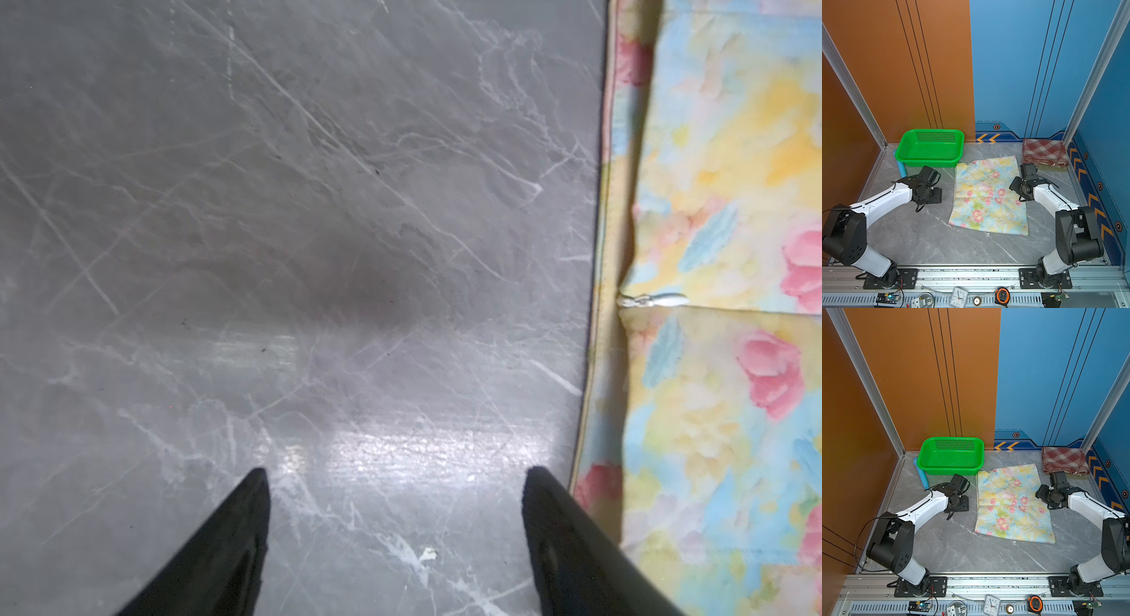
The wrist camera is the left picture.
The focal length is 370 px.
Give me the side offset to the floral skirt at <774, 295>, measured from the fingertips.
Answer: right 15.2 centimetres
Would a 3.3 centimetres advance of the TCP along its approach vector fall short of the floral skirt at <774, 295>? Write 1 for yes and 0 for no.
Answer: 1
